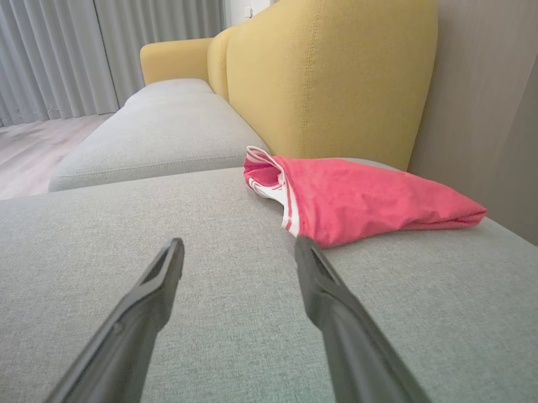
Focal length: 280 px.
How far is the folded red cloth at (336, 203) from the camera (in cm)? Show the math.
Physical size: about 24.0 cm
Edge pixels: (256, 192), (479, 223)
Size in the image = sqrt((479 - 256)^2 + (223 - 192)^2) = 225 px
Depth = focal length * physical size / size in the image = 280 * 24.0 / 225 = 29.9 cm
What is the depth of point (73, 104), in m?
3.411
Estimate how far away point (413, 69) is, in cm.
55.2
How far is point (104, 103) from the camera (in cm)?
347.9
